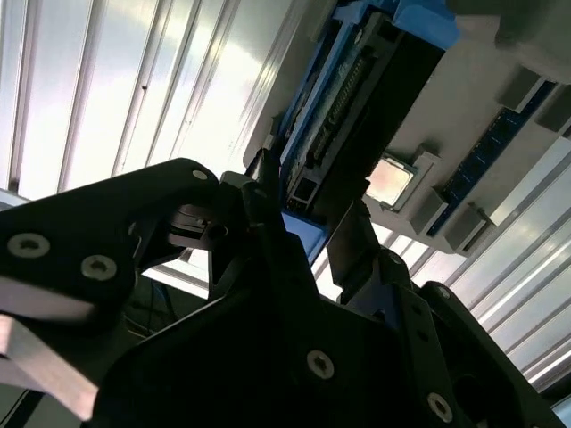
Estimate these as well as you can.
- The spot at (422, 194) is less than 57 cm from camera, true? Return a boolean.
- true
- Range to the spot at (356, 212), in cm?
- 13.9 cm
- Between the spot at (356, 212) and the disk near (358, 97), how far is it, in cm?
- 4.7 cm
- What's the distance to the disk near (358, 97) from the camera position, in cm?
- 10.9 cm
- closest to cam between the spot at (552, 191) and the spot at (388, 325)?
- the spot at (388, 325)
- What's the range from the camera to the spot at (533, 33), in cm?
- 10.7 cm
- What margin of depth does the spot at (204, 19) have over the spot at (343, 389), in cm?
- 17.6 cm
